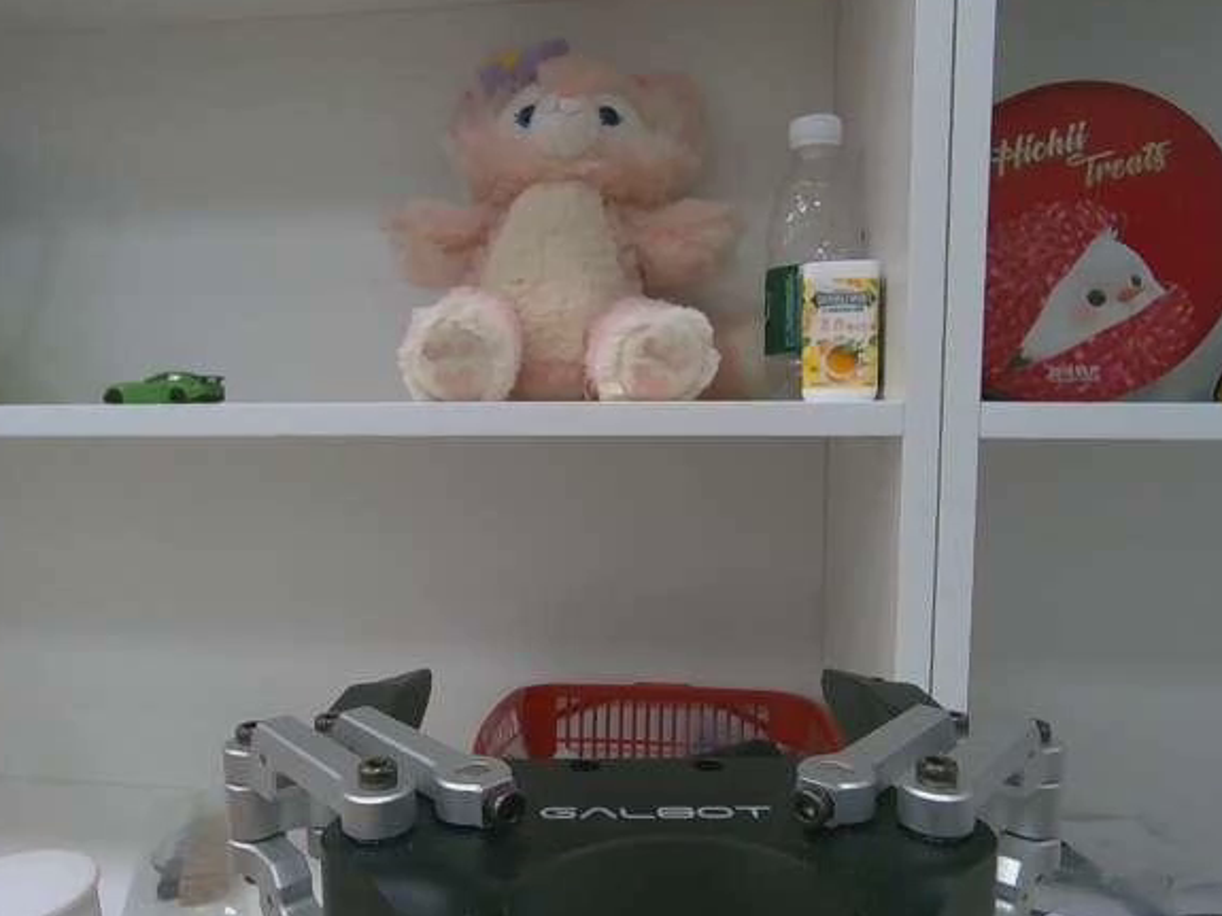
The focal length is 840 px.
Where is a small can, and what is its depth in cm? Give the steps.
Pixel: (840, 353)
Opposite edges: (802, 330), (880, 330)
Span in pixels = 880 - 802 = 78 px
Physical span ~ 4.3 cm
Depth = focal length * physical span / span in pixels = 840 * 4.3 / 78 = 46.3 cm
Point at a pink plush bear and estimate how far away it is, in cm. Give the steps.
Pixel: (574, 151)
Opposite edges: (392, 223), (734, 219)
Span in pixels = sqrt((734 - 392)**2 + (223 - 219)**2) = 342 px
Physical span ~ 23.5 cm
Depth = focal length * physical span / span in pixels = 840 * 23.5 / 342 = 57.7 cm
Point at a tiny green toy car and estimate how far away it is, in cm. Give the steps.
Pixel: (164, 387)
Opposite edges: (109, 387), (224, 387)
Span in pixels = 224 - 109 = 115 px
Physical span ~ 7.8 cm
Depth = focal length * physical span / span in pixels = 840 * 7.8 / 115 = 57.0 cm
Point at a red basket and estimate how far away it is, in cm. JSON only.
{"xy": [547, 721], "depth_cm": 69.0}
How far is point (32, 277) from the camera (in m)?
0.737
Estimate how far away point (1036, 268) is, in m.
0.566
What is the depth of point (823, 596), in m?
0.680
